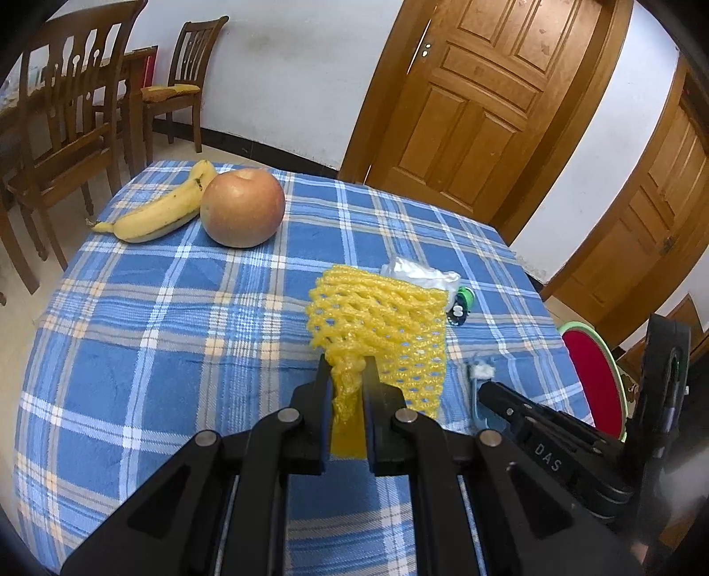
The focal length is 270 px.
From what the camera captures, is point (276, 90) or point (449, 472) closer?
point (449, 472)

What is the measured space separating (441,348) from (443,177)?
1.508 meters

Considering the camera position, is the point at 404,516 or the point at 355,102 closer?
the point at 404,516

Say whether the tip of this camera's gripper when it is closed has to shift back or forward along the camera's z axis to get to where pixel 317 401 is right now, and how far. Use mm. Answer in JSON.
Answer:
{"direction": "back", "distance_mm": 45}

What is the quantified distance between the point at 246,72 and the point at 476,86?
1.239 meters

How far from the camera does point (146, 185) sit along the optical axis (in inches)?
9.27

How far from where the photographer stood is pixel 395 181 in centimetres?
150.6

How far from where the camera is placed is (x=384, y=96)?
102.0cm

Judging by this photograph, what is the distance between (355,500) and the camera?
0.123 metres

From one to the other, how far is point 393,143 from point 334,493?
158.9 cm

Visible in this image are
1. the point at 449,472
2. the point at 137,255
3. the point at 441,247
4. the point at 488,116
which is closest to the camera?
the point at 449,472

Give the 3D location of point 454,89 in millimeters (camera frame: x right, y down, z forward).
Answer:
(534, -1050, 1038)

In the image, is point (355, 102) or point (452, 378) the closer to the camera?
point (452, 378)

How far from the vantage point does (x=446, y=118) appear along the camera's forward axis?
1162mm

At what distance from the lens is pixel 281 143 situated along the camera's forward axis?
1343 millimetres

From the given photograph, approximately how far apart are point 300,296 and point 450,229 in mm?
256

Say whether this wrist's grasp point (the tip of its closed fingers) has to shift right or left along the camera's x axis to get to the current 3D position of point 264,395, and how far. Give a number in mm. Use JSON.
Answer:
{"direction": "left", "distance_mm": 52}

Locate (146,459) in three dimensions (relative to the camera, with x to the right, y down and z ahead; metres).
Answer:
(-0.114, 0.092, 0.098)

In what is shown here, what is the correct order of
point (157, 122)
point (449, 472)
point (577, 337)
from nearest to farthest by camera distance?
point (449, 472)
point (577, 337)
point (157, 122)

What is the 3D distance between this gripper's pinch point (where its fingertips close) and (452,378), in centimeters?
11.0

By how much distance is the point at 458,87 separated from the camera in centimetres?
101.9

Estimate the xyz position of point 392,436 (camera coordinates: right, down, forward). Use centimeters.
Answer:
(1.2, 4.2, 7.1)

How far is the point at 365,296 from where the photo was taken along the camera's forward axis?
0.425ft

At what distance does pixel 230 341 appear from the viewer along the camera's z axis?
16.4 cm

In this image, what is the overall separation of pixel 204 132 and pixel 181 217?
5.843 ft

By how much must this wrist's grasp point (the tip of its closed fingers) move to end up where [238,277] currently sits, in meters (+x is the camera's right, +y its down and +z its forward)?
(-0.088, -0.047, 0.069)

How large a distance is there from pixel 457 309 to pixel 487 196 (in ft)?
4.628
